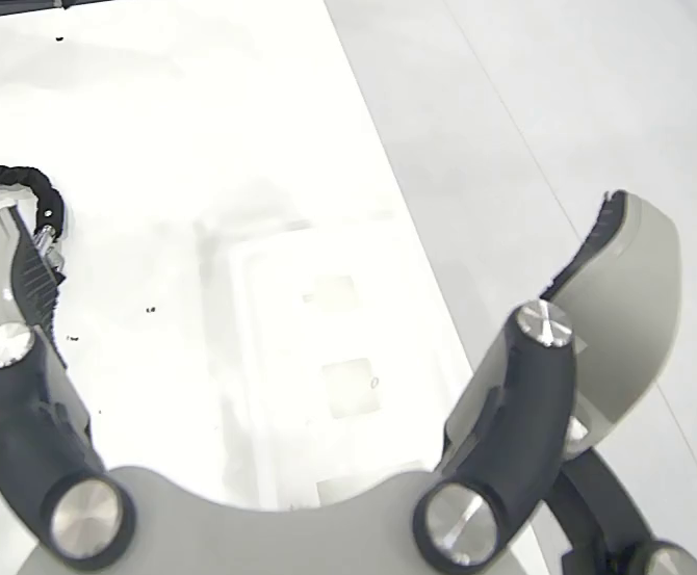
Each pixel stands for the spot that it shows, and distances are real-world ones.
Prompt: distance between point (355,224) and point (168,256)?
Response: 8.2 in

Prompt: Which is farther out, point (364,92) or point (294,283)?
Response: point (364,92)

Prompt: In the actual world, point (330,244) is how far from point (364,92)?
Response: 38.0 in

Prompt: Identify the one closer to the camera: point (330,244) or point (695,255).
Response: point (330,244)

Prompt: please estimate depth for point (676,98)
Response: 60.1 in

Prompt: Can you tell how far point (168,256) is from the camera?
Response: 21.1 in

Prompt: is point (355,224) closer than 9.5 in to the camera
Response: no

